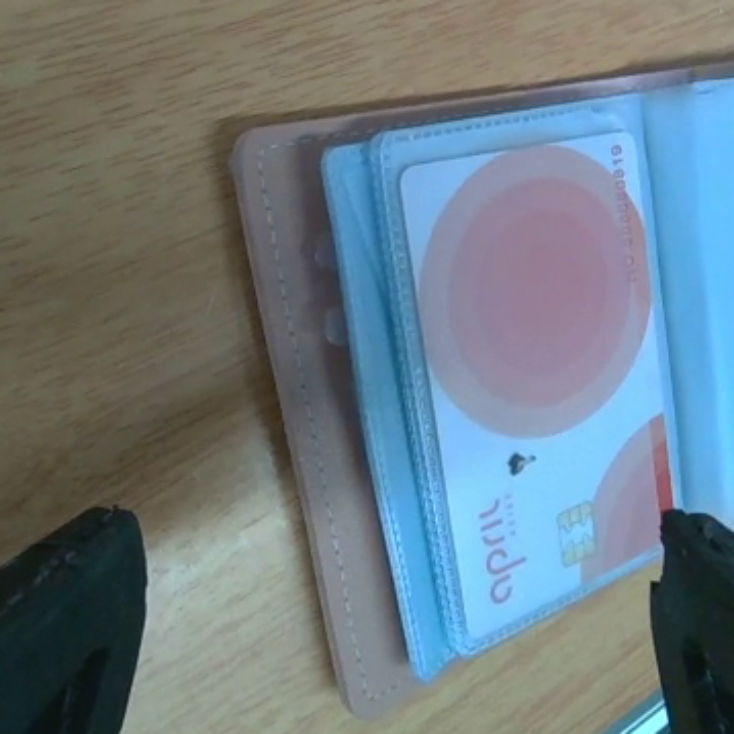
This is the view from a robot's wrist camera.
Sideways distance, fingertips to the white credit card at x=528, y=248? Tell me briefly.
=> Best guess: 0.023 meters right.
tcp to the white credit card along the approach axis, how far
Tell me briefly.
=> Something like 0.061 meters.
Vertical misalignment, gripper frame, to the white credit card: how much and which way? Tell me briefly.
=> Shift 0.013 meters up to line up.
